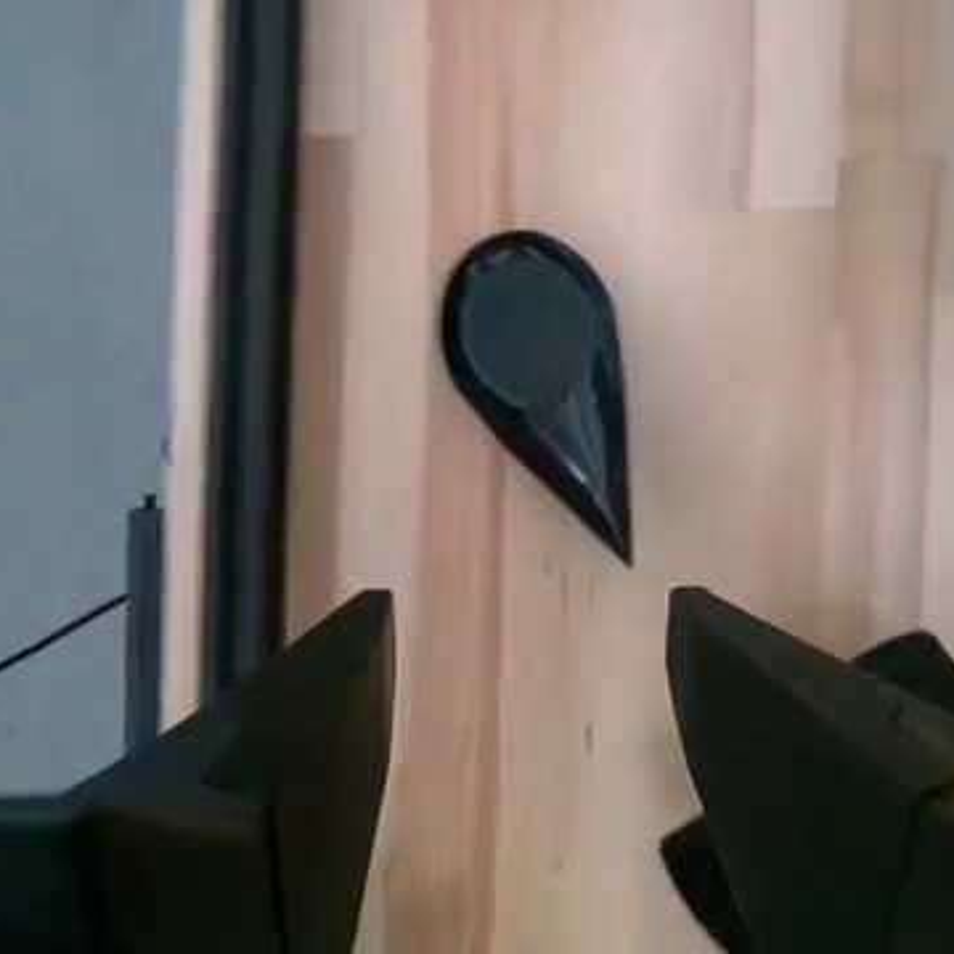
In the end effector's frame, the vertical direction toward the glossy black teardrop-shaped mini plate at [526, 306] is up.
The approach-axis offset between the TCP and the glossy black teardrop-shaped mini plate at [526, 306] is 144 millimeters.
